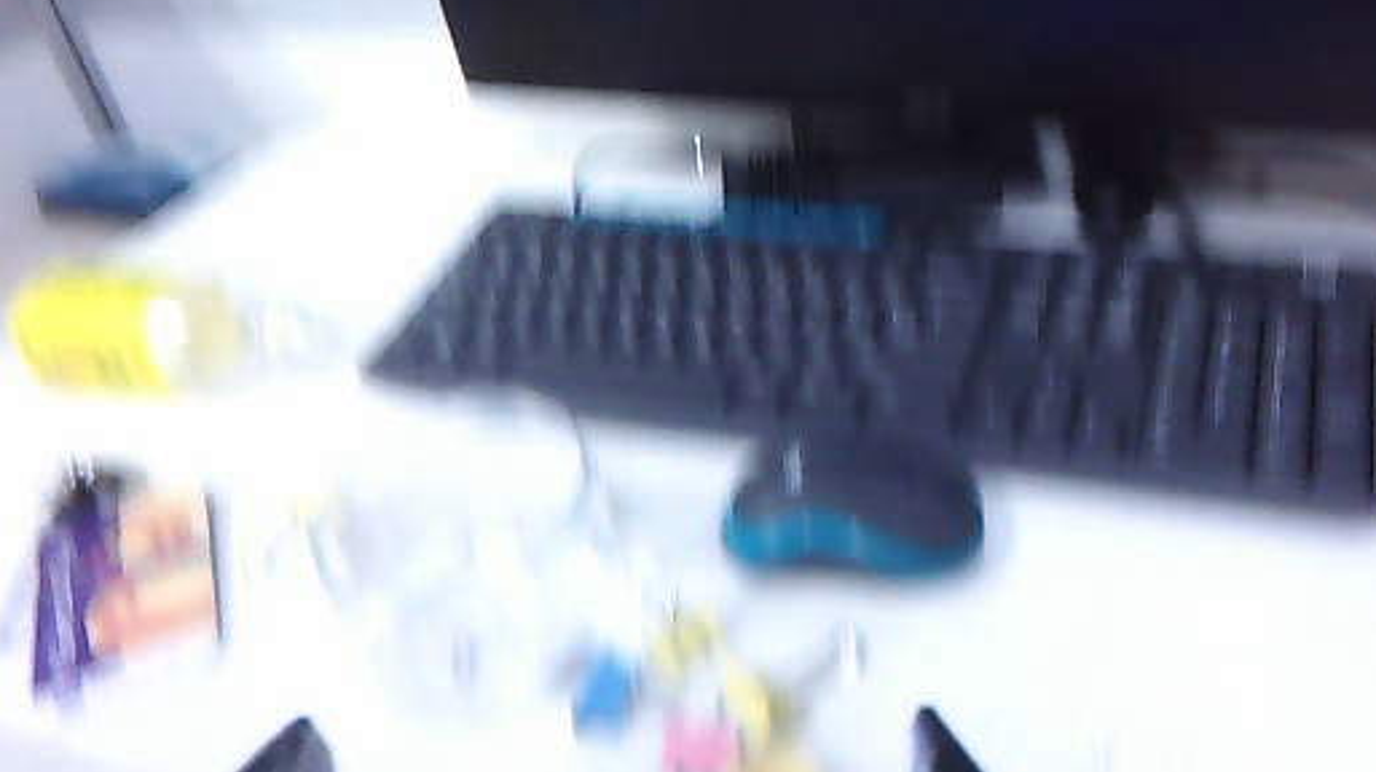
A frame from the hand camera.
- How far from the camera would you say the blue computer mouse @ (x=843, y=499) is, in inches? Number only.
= 17.1
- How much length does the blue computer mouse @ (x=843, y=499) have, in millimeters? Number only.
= 89
